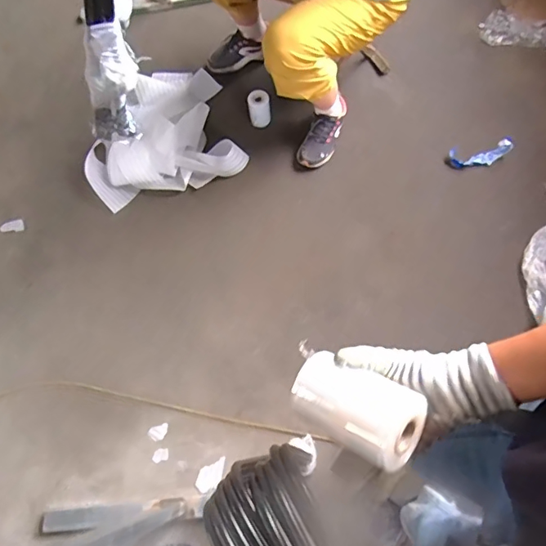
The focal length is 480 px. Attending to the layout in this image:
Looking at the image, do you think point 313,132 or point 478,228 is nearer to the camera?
point 313,132

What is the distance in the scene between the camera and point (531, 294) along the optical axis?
53.63 inches

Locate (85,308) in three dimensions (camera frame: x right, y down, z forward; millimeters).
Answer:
(-539, 102, 1379)

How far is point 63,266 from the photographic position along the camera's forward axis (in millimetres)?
1436

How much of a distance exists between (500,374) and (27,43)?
6.687 ft

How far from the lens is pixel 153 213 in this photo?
148.5 cm

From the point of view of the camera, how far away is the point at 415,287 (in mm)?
1454

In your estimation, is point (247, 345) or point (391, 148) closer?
point (247, 345)

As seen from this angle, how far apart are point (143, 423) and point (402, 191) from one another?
1.111 m

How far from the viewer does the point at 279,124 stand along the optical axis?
1.613 meters

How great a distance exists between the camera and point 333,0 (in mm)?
1205

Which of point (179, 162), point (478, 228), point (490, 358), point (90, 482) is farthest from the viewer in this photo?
point (478, 228)

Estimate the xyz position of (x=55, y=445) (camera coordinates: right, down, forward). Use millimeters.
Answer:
(-576, 457, 1274)

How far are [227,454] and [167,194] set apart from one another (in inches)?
31.49

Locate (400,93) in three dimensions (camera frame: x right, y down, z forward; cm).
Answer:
(44.8, -63.3, 169.3)

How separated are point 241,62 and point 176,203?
0.575 m

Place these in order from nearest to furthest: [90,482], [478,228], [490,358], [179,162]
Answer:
[490,358] → [90,482] → [179,162] → [478,228]

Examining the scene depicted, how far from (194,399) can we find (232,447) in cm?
16.2

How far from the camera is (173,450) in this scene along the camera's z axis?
1261mm

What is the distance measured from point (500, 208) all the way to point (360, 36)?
0.816 m

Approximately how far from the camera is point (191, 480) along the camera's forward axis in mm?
1225

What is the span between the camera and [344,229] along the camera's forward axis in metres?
1.516
